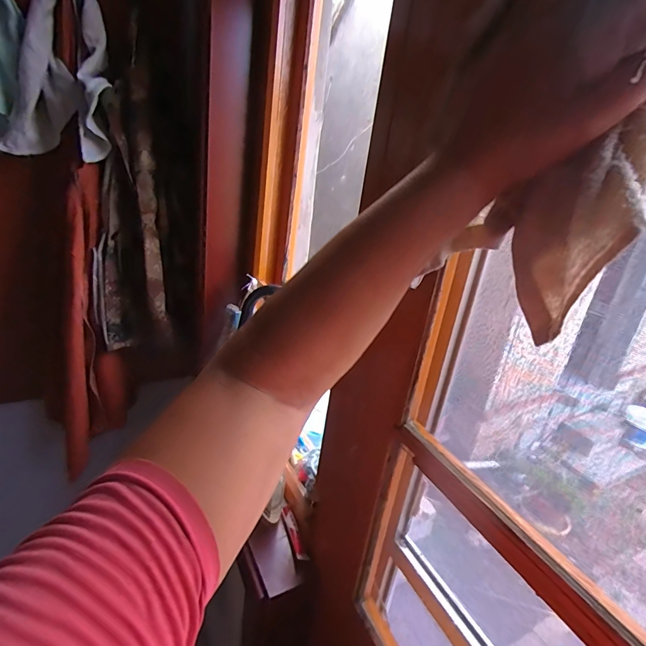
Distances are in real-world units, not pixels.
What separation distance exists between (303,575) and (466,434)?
2.05m

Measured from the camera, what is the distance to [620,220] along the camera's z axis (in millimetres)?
212

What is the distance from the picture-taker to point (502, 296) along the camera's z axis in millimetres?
2185

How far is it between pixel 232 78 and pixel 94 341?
671 mm

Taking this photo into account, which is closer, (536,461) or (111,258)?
(111,258)

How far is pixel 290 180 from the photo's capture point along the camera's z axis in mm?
799

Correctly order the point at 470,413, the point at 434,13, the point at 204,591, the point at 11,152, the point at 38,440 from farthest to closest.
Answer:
the point at 470,413 > the point at 38,440 > the point at 11,152 > the point at 434,13 > the point at 204,591

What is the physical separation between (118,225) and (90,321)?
0.24 metres

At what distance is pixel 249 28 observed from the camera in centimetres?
67.6

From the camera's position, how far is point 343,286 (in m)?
0.27

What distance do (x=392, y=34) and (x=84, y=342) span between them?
35.71 inches

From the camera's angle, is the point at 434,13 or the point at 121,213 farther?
the point at 121,213

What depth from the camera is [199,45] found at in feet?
2.22

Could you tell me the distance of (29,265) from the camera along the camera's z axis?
1.08 metres

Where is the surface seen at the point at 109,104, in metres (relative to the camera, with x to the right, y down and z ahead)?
(-0.426, -0.436, 0.711)

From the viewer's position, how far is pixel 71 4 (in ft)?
2.12

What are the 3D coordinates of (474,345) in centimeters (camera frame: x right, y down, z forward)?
(94.2, 13.5, 232.3)

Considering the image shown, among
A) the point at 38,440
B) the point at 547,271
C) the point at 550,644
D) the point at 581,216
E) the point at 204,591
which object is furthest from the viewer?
the point at 550,644

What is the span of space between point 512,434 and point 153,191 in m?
2.67

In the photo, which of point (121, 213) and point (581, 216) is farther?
point (121, 213)

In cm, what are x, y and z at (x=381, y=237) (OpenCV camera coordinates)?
(4.2, -6.2, 26.5)

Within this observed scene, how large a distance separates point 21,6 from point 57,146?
0.24 m

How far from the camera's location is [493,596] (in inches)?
73.39
